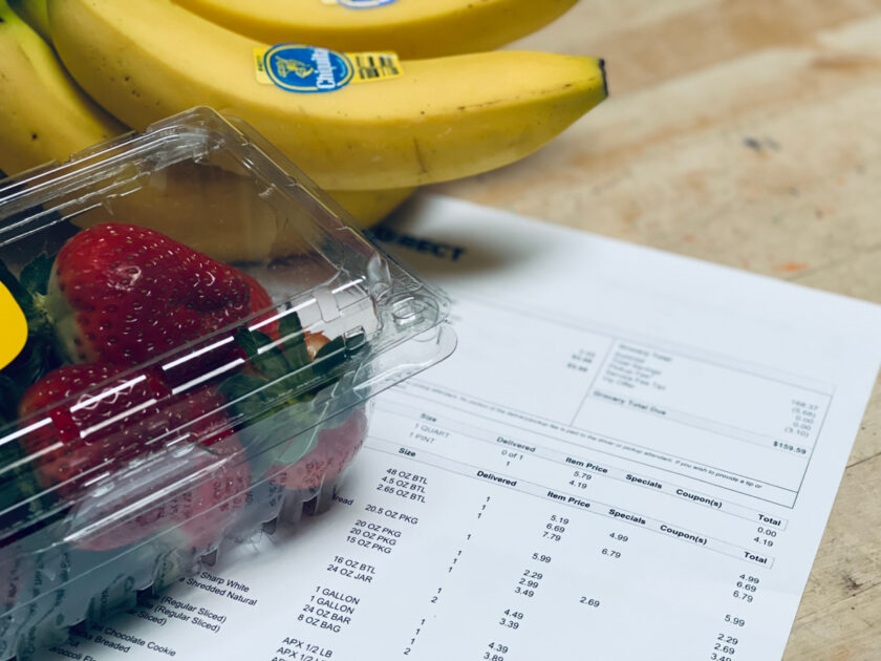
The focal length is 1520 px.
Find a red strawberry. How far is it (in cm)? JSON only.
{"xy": [127, 440], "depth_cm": 30.0}
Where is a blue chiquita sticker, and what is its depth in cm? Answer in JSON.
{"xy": [307, 68], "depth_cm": 37.4}
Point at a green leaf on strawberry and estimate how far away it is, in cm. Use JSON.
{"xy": [281, 391], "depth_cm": 30.9}
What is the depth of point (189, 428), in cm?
30.5
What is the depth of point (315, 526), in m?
0.342
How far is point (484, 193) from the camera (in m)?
0.451
